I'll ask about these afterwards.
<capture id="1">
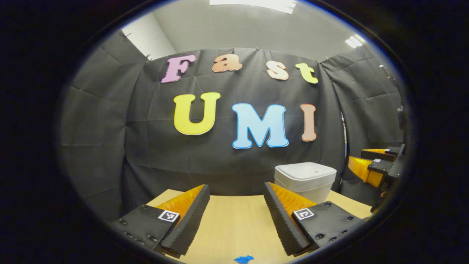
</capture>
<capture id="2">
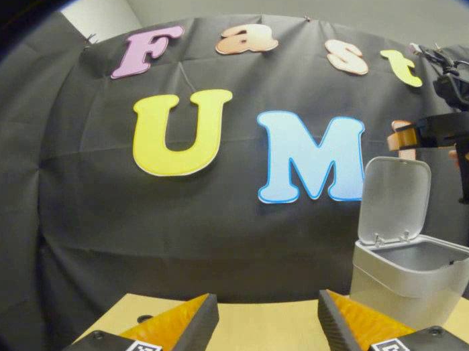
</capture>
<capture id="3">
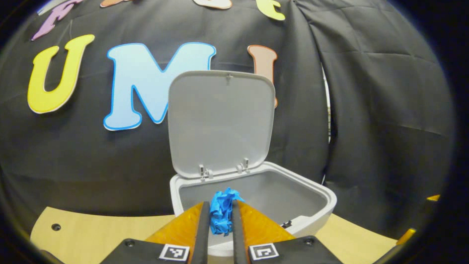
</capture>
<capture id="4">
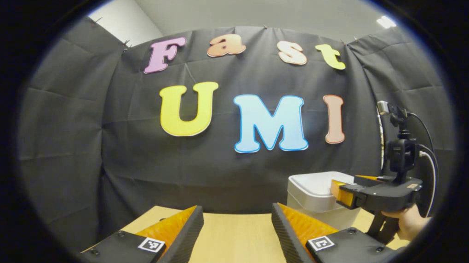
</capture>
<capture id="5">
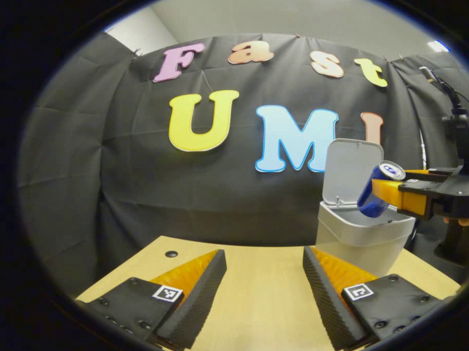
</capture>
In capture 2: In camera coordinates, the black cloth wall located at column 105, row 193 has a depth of 69 centimeters.
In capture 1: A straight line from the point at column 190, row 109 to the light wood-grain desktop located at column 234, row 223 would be 87 centimeters long.
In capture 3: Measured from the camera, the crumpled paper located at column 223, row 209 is 12 centimeters away.
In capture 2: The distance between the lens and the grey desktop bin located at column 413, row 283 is 20 centimeters.
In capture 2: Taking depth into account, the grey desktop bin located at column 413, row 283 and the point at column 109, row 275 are 94 centimeters apart.
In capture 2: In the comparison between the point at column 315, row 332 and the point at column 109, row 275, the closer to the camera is the point at column 315, row 332.
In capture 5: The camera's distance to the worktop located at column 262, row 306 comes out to 32 centimeters.
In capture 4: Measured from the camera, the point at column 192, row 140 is 76 centimeters away.
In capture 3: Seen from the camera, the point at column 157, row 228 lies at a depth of 41 centimeters.
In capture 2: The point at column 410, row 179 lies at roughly 39 centimeters from the camera.
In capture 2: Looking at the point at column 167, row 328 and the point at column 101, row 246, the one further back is the point at column 101, row 246.
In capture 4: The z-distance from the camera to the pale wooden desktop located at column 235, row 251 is 37 centimeters.
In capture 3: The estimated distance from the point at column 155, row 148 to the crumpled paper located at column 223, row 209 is 44 centimeters.
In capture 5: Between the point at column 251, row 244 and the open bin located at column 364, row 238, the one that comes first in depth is the open bin located at column 364, row 238.
